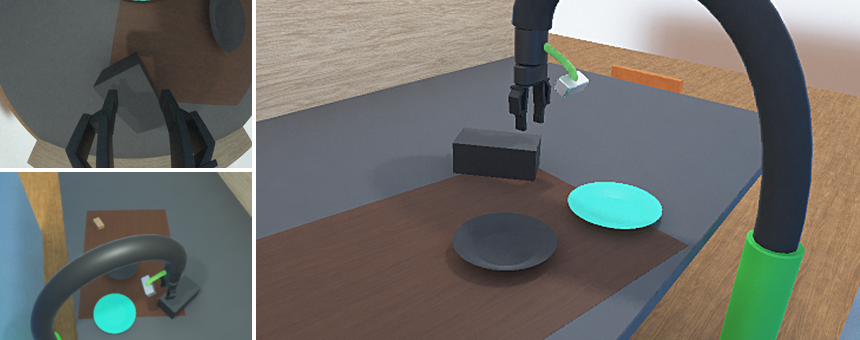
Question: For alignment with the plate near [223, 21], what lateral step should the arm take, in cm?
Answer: right: 21cm

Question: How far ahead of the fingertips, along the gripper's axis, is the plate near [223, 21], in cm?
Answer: 11cm

